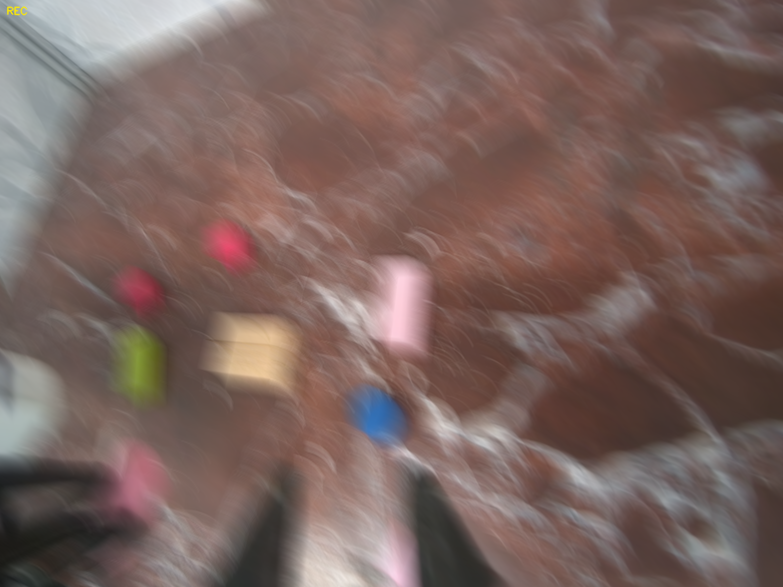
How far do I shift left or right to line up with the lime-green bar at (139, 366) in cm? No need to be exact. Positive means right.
-21

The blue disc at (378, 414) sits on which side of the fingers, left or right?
right

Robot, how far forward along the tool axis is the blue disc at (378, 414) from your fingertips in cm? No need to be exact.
11

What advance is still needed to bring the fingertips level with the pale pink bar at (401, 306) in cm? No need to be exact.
16

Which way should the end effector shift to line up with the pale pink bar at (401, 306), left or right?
right

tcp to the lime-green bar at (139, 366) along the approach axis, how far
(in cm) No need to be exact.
22

